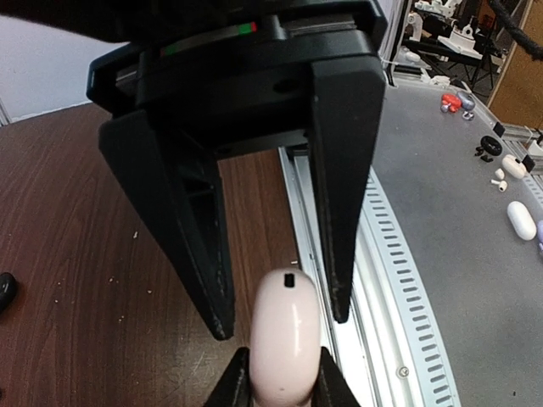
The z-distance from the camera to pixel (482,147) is 43.7 centimetres.
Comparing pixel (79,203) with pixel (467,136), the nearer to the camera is pixel (79,203).
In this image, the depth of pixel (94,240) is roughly 29.5 centimetres.
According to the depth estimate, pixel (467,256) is 30.1 centimetres from the camera.
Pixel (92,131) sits 43.4 centimetres from the camera.
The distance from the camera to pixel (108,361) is 21.2 centimetres.
